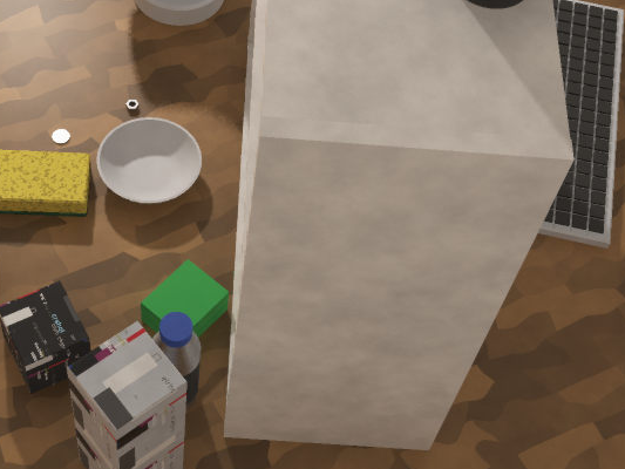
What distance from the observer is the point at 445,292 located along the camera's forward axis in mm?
939

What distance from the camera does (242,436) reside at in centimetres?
119.3

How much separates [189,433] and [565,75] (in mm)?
638

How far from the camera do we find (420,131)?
786mm

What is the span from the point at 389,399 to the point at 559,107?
0.392 m

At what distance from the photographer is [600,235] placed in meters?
1.352

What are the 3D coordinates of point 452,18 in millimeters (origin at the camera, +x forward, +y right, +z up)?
(842, 97, 151)

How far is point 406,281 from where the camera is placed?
36.47 inches

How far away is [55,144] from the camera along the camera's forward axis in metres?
1.354

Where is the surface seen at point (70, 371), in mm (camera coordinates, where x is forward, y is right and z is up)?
(985, -197, -112)

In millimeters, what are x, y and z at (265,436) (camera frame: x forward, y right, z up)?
(1191, -46, -198)

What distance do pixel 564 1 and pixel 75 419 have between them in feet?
2.742

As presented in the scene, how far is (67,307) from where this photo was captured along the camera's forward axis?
117.6cm

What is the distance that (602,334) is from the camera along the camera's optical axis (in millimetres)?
1302

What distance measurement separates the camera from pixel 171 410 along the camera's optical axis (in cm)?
101.8
